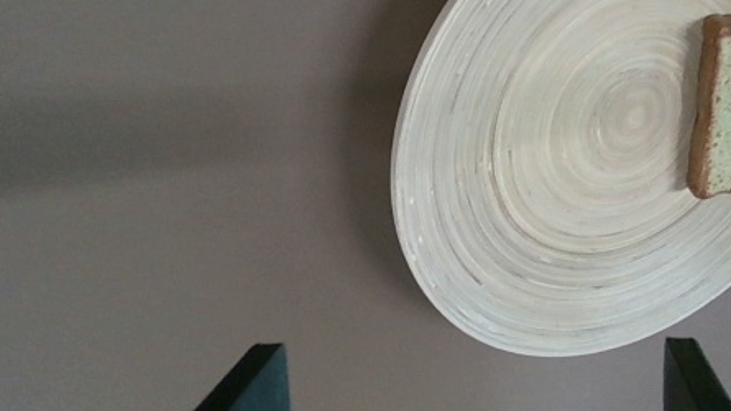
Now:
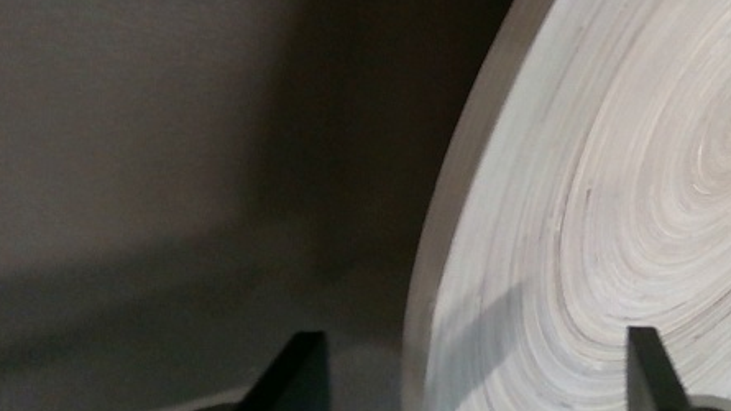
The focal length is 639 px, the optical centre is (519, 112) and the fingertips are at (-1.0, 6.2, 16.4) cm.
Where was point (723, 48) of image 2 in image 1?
[594, 74]
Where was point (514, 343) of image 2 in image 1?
[470, 226]
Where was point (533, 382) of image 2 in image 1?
[490, 253]
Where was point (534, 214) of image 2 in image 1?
[466, 159]
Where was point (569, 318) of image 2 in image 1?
[514, 223]
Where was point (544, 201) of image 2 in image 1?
[472, 153]
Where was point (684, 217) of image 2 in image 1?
[600, 174]
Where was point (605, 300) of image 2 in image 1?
[544, 218]
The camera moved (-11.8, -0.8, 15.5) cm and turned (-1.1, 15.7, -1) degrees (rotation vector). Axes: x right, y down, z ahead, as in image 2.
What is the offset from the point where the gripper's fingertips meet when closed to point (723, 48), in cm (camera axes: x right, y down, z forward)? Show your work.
In image 1: (594, 74)
Lens distortion: small
Without the rotation = (594, 74) rotated by (1.1, -15.7, 1) degrees = (418, 61)
Disparity in x = 418 − 723 = -305 px
Pixels from centre = 418 − 519 = -101 px
Depth = (focal length × move right − pixels from centre × move ahead) / disparity = (639 × (-11.8) − (-101) × 15.5) / (-305) = (-7540.2 − (-1565.5)) / (-305) = -5974.7 / (-305) = 19.6 cm
Right of the camera = (x − centre x) × depth / focal length = (723 − 519) × 19.6 / 639 = 6.3 cm
Down from the camera = (y − centre y) × depth / focal length = (48 − 112) × 19.6 / 639 = -2.0 cm
From the fingertips = (right, down, depth) − fingertips = (6.3, -2.0, 19.6) − (-1.0, 6.2, 16.4) = (7.3, -8.2, 3.2) cm
Is that point where the fingertips would close? no
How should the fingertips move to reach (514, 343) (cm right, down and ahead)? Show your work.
In image 1: (470, 226)
Lens distortion: small
Without the rotation = (470, 226) rotated by (1.1, -15.7, 1) degrees = (284, 217)
Disparity in x = 284 − 514 = -230 px
Pixels from centre = 284 − 519 = -235 px
Depth = (focal length × move right − pixels from centre × move ahead) / disparity = (639 × (-11.8) − (-235) × 15.5) / (-230) = (-7540.2 − (-3642.5)) / (-230) = -3897.7 / (-230) = 16.9 cm
Right of the camera = (x − centre x) × depth / focal length = (514 − 519) × 16.9 / 639 = -0.1 cm
Down from the camera = (y − centre y) × depth / focal length = (343 − 112) × 16.9 / 639 = 6.1 cm
From the fingertips = (right, down, depth) − fingertips = (-0.1, 6.1, 16.9) − (-1.0, 6.2, 16.4) = (0.9, -0.1, 0.5) cm
Is that point where the fingertips would close? maybe
